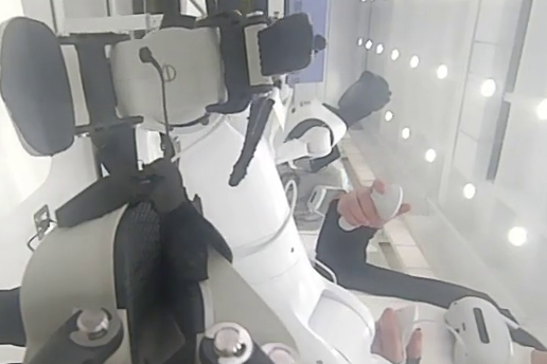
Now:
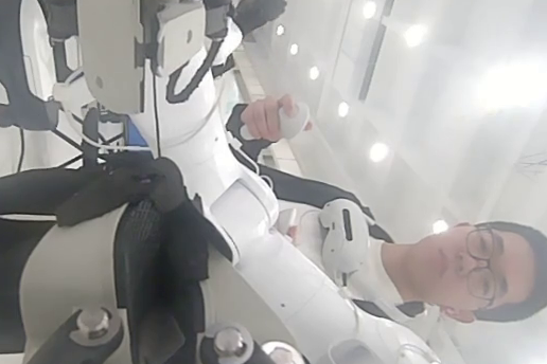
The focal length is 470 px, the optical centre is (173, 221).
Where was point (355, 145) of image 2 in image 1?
[489, 229]
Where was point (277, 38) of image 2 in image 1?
[385, 124]
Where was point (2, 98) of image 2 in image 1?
hidden
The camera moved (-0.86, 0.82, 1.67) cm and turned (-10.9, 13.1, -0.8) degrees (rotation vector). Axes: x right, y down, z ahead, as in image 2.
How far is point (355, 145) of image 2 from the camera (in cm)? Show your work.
In image 1: (489, 229)
Lens distortion: small
Without the rotation = (489, 229) rotated by (10.9, -13.1, 0.8) degrees = (355, 146)
Shift in y = 146 − 145 = 1 px, too small to triangulate
Depth by eye ≈ 643.0 cm
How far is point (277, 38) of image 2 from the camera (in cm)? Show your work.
In image 1: (385, 124)
Lens distortion: small
Without the rotation = (385, 124) rotated by (10.9, -13.1, 0.8) degrees = (276, 39)
Shift in x = 276 − 277 = -1 px, too small to triangulate
Depth by eye ≈ 800.5 cm
